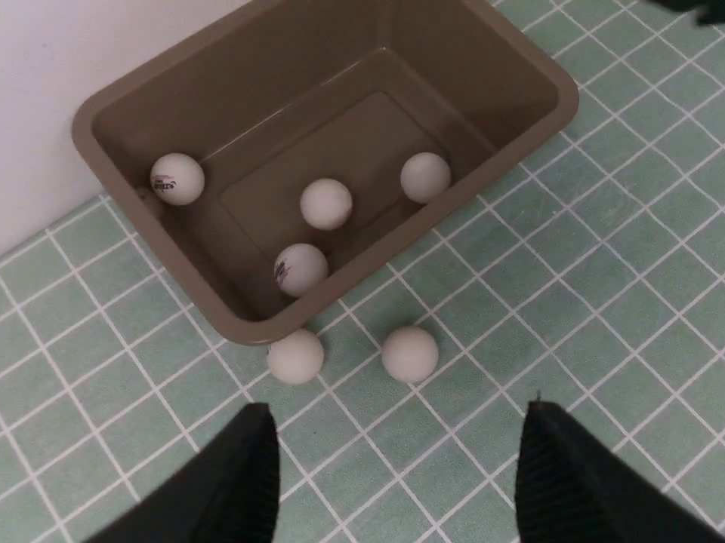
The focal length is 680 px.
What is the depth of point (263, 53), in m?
0.537
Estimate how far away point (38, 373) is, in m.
0.496
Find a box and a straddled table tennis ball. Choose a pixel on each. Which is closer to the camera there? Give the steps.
Box: at (317, 87), depth ~ 59.9 cm
Straddled table tennis ball: at (425, 174), depth ~ 51.5 cm
Compare the depths: 51.5 < 59.9
Closer to the camera: straddled table tennis ball
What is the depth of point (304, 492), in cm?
46.1
